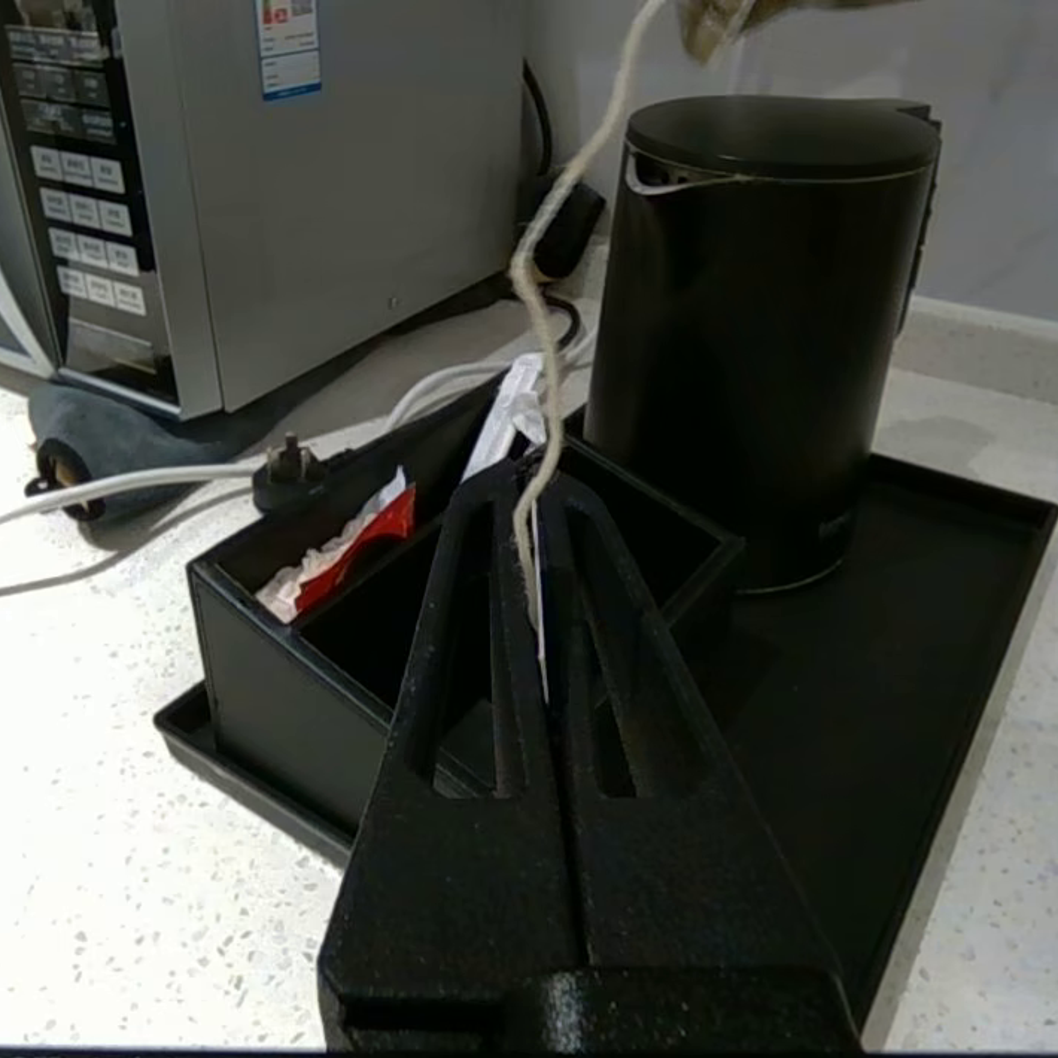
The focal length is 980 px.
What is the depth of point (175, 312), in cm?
47.3
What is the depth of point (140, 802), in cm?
33.6
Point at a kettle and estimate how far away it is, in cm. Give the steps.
Position in the image: (753, 330)
Edge pixels: (602, 315), (890, 355)
Apparent size = sqrt((890 - 602)^2 + (355 - 315)^2) = 291 px
Physical size ≈ 11.5 cm
Distance from the camera = focal length * physical size / apparent size = 980 * 11.5 / 291 = 38.7 cm
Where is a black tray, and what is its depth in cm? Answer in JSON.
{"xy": [978, 595], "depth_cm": 41.9}
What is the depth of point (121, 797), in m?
0.34
